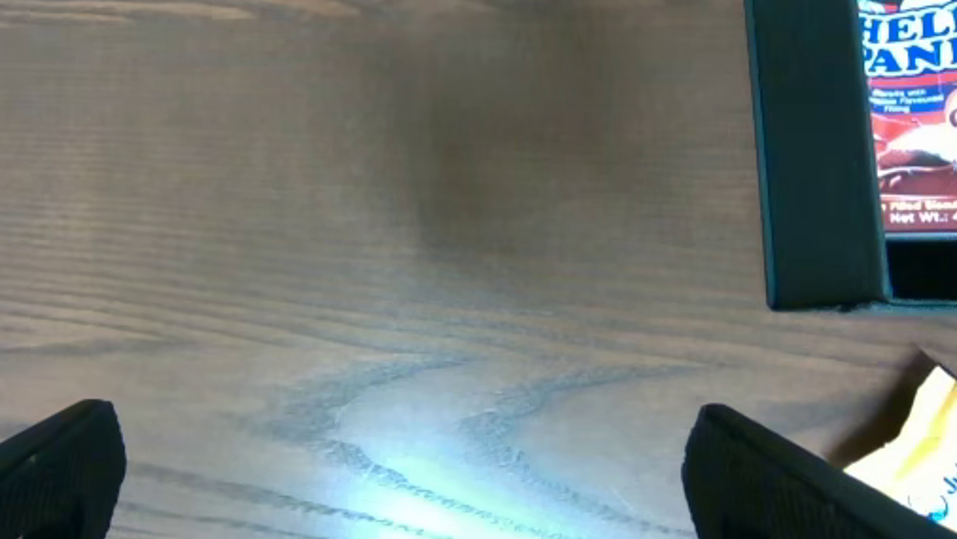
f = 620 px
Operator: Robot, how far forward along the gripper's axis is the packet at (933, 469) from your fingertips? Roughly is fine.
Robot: about 4 inches
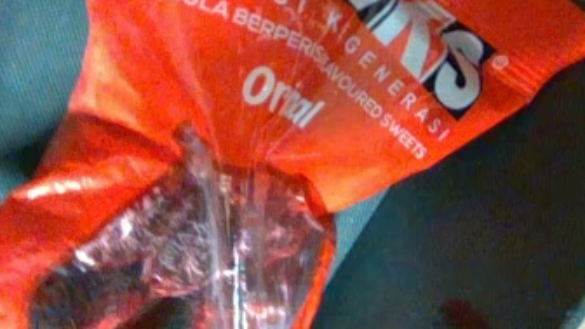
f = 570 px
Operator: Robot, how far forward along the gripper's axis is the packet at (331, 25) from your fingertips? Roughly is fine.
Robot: about 2 inches
